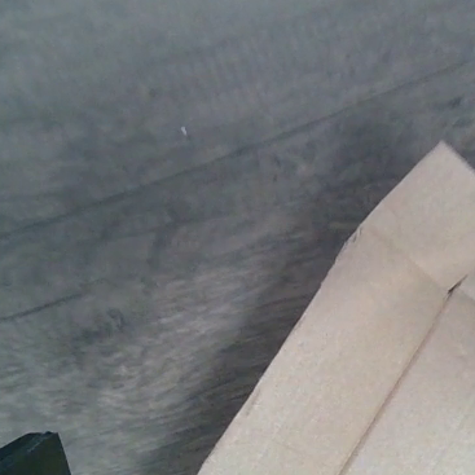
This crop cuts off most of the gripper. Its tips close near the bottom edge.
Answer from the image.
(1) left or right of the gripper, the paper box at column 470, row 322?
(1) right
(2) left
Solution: 1
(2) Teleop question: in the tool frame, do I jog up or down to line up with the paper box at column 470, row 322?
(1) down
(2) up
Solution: 1
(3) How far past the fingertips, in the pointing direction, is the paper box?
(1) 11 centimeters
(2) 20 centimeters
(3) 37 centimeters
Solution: 1
